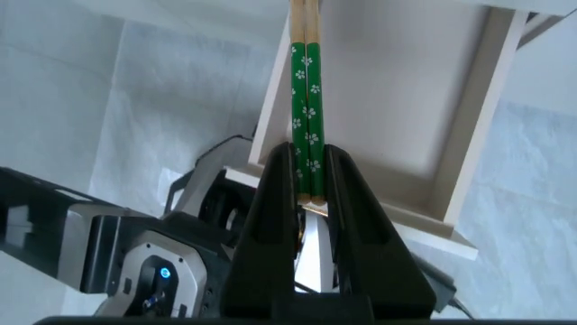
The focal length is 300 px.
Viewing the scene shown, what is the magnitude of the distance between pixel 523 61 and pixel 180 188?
92.1 centimetres

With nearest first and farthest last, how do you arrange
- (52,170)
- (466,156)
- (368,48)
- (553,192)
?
(466,156), (368,48), (553,192), (52,170)

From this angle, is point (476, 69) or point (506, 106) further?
point (506, 106)

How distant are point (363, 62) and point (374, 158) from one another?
0.653ft

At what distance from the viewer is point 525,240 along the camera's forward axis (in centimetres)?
85.8

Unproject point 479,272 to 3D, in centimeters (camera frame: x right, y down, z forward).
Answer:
(58.6, 33.5, 89.4)

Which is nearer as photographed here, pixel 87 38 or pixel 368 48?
pixel 368 48

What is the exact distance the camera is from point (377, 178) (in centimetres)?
61.7

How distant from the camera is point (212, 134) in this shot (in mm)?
1117

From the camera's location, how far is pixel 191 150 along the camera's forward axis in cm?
114.5

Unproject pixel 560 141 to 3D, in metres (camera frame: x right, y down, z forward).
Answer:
(0.773, -0.059, 0.827)

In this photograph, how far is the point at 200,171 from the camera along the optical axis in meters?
0.89

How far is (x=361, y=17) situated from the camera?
601 mm

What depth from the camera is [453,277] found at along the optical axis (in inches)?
35.97

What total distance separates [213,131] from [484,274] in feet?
3.34

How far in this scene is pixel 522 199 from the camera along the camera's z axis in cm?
85.4

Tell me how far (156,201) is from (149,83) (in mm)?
478

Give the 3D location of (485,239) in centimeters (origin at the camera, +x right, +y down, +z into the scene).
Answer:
(59.9, 23.4, 88.4)

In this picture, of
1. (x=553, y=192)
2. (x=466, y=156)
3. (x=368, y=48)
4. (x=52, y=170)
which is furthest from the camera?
(x=52, y=170)

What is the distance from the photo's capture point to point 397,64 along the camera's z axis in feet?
1.95

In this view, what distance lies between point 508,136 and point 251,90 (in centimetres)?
82.5

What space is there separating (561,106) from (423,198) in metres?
0.47

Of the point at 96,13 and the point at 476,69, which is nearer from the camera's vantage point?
the point at 476,69
